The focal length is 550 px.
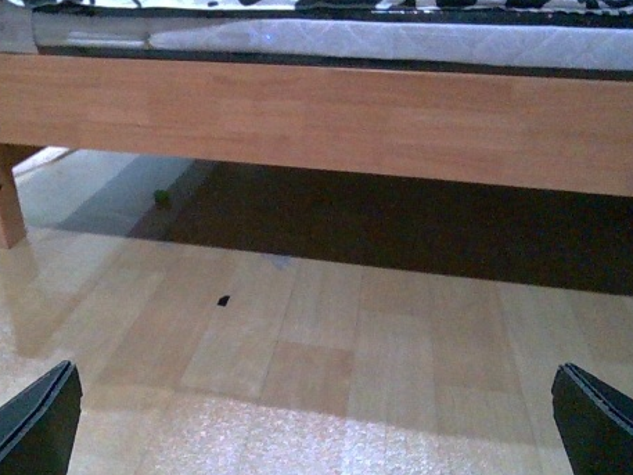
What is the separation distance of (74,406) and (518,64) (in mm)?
882

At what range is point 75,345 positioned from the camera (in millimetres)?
864

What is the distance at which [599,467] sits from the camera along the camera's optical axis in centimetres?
9.2

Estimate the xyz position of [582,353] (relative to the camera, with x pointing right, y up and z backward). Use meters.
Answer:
(0.421, -0.186, -0.905)

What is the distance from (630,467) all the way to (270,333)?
851mm

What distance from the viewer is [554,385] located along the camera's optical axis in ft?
0.34

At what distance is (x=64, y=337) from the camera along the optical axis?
0.88 m

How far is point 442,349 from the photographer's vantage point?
900mm

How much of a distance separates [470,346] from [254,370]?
35.2cm

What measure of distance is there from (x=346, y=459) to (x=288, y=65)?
58.6 cm

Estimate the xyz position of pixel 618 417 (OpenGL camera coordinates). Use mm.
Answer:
(47, -28, -88)

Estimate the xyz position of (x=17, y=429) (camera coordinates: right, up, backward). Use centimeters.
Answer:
(-4.4, -2.8, -7.6)

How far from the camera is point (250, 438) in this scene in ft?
2.37

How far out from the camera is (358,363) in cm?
86.6

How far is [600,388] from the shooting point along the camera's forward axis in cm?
9.4

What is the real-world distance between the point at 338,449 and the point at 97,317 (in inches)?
18.91

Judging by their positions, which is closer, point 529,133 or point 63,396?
point 63,396

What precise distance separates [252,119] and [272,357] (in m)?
0.39

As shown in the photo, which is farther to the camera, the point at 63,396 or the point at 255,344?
the point at 255,344

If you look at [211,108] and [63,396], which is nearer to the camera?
[63,396]

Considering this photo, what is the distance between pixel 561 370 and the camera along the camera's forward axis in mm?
100
